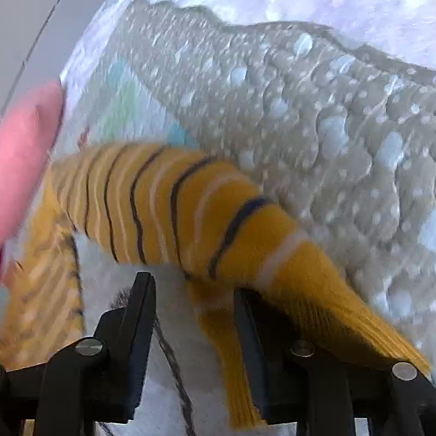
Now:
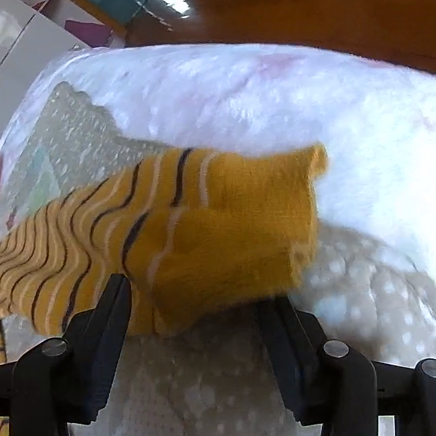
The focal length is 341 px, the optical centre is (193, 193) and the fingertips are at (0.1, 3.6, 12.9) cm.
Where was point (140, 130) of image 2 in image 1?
[256, 18]
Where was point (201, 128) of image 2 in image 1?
[340, 7]
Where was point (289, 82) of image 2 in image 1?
out of view
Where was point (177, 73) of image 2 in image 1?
out of view
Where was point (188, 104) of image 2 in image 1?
out of view
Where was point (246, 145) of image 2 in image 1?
[406, 18]
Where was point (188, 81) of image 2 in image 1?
out of view
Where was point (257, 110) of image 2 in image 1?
out of view
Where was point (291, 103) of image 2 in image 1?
out of view
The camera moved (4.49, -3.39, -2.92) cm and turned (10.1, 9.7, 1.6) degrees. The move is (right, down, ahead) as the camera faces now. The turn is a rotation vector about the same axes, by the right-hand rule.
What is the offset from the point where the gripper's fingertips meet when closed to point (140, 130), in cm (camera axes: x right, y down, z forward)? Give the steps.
In image 1: (256, 18)
Lens distortion: too large to triangulate
Depth by eye ≈ 26.8 cm
Right of the camera = (x - centre x) × depth / focal length = (140 - 193) × 26.8 / 341 = -4.2 cm
Down from the camera = (y - centre y) × depth / focal length = (130 - 193) × 26.8 / 341 = -5.0 cm
From the fingertips = (right, down, depth) - fingertips = (-4.2, -5.0, 26.8) - (0.1, 3.6, 12.9) = (-4.3, -8.6, 13.9) cm
Between the fingers? no
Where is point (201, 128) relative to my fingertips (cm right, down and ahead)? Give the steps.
In image 1: (340, 7)
Lens distortion: too large to triangulate
Depth by eye ≈ 21.0 cm
Right of the camera = (x - centre x) × depth / focal length = (201 - 193) × 21.0 / 341 = 0.5 cm
Down from the camera = (y - centre y) × depth / focal length = (128 - 193) × 21.0 / 341 = -4.0 cm
From the fingertips = (right, down, depth) - fingertips = (0.5, -4.0, 21.0) - (0.1, 3.6, 12.9) = (0.4, -7.6, 8.1) cm
Between the fingers? no
